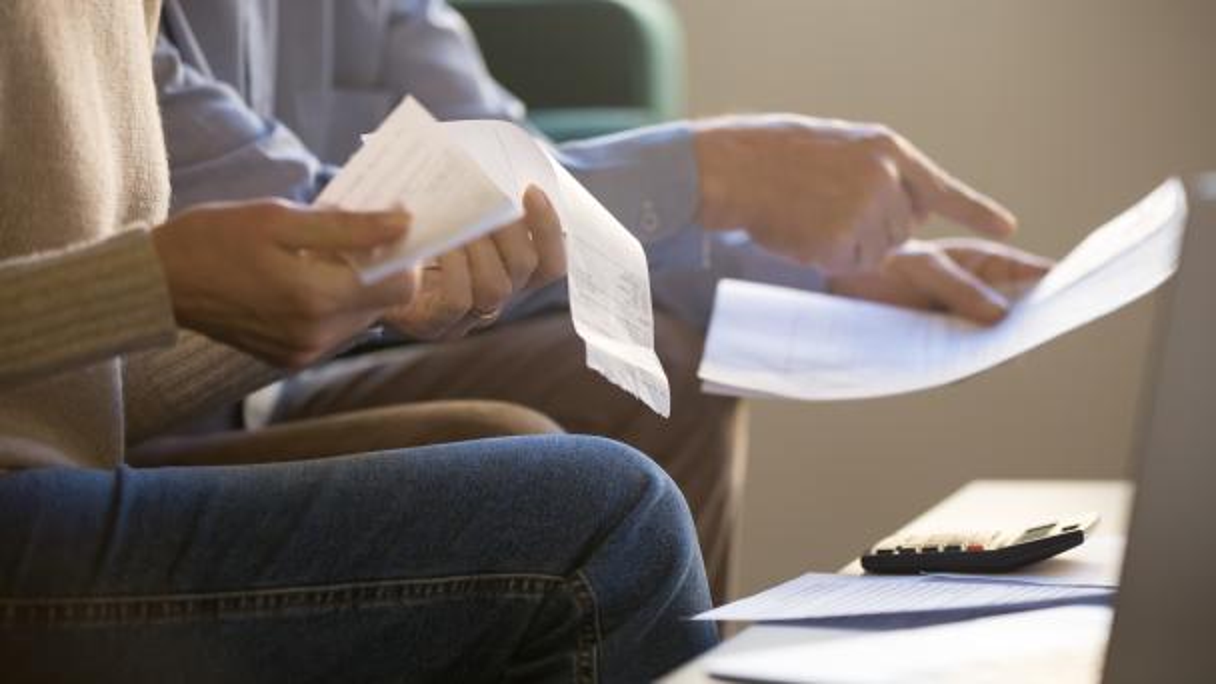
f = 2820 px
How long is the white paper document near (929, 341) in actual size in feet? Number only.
0.9
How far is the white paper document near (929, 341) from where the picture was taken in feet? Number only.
5.6
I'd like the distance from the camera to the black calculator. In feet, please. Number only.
4.5
